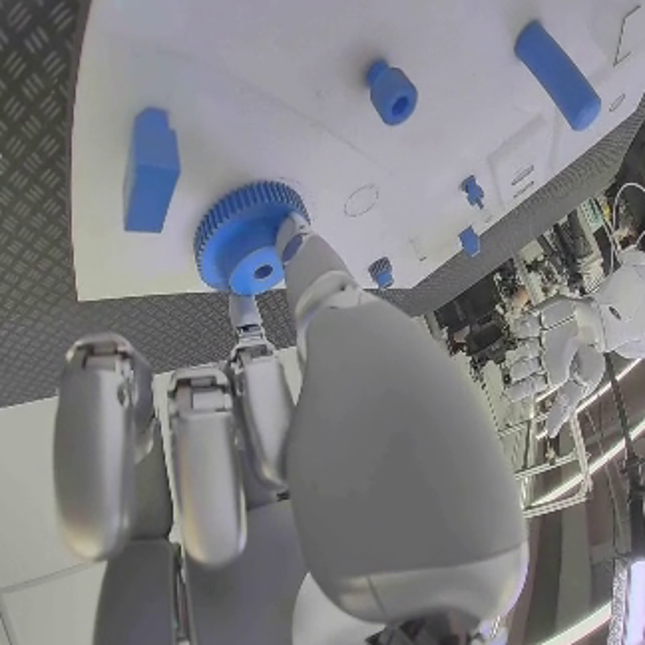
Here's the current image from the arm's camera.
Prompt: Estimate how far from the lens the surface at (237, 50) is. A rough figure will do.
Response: 6cm.

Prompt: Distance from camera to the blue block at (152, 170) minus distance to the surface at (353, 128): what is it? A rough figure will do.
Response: About -5cm.

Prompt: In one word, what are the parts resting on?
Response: Board

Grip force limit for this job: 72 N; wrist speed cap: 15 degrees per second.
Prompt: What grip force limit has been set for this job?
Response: The grip force limit is set to 72 N.

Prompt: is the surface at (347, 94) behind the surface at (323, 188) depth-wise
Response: no

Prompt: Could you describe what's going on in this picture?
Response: A grey robotic hand is reaching toward a white board and touching a round blue part with a ridged rim. Other blue pieces of different shapes sit on the board. Another robotic hand and some wiring can be seen off to the right.

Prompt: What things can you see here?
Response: I can see a blue gear, several other blue parts, a white board, two robotic hands and some wiring.

